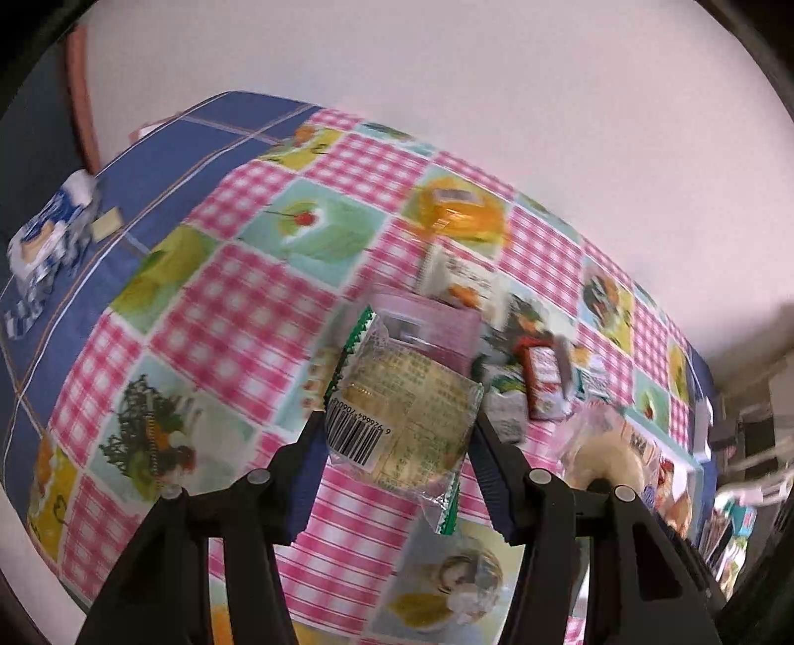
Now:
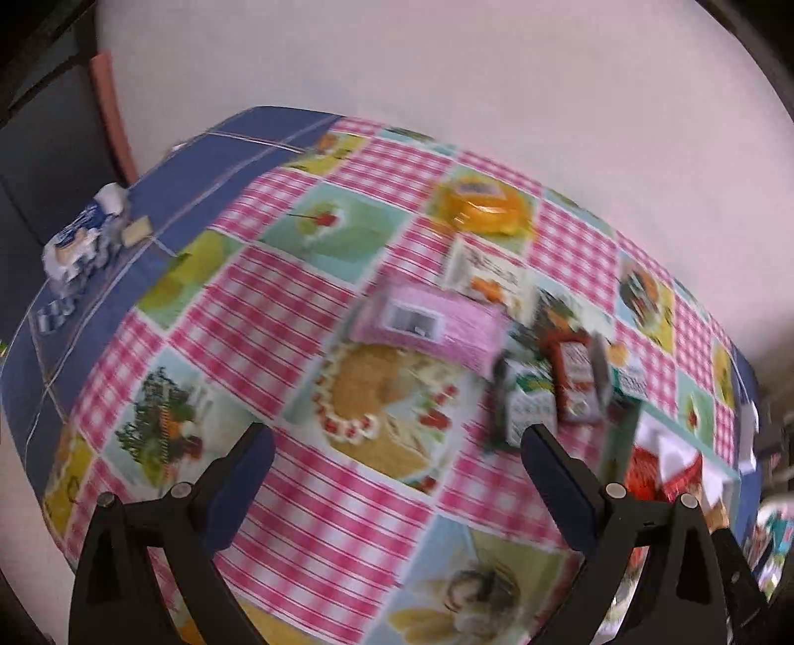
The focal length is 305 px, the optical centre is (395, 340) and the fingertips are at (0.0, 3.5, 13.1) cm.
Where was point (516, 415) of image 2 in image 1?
[491, 414]
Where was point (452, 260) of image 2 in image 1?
[430, 265]
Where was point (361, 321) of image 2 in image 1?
[346, 326]
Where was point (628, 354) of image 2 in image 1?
[589, 355]
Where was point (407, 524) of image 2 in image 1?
[398, 517]
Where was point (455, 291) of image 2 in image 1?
[435, 297]
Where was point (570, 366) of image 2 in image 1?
[539, 369]
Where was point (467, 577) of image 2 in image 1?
[455, 561]
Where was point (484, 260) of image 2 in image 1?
[460, 266]
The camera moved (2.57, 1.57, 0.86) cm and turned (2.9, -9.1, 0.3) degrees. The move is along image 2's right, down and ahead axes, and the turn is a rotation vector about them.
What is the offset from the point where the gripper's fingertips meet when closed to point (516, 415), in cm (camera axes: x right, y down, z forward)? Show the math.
Match in image 1: (491, 414)
Lens distortion: small
Corrected for the turn = (491, 414) rotated by (-2.9, 9.1, -0.3) degrees = (550, 436)
Disparity in x = 550 - 516 = 34 px
Pixels from centre = 550 - 395 = 155 px
Depth = (focal length * move right - pixels from centre * move ahead) / disparity = (305 * 2.57 - 155 * 0.86) / 34 = (783.85 - 133.3) / 34 = 650.55 / 34 = 19.1 cm
Right of the camera ~ 8.2 cm
Down from the camera ~ 5.0 cm
Offset = (right, down, depth) - fingertips = (8.2, 5.0, 19.1) - (0.0, 3.5, 13.1) = (8.2, 1.5, 6.0) cm
Between the fingers? no
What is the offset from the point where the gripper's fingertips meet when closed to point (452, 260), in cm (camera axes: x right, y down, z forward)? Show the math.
Match in image 1: (430, 265)
Lens distortion: small
Corrected for the turn = (430, 265) rotated by (-2.9, 9.1, -0.3) degrees = (479, 279)
Disparity in x = 479 - 452 = 27 px
Pixels from centre = 479 - 395 = 84 px
Depth = (focal length * move right - pixels from centre * move ahead) / disparity = (305 * 2.57 - 84 * 0.86) / 27 = (783.85 - 72.24) / 27 = 711.61 / 27 = 26.4 cm
Right of the camera ~ 5.1 cm
Down from the camera ~ -7.2 cm
Offset = (right, down, depth) - fingertips = (5.1, -7.2, 26.4) - (0.0, 3.5, 13.1) = (5.1, -10.7, 13.3) cm
Between the fingers? no
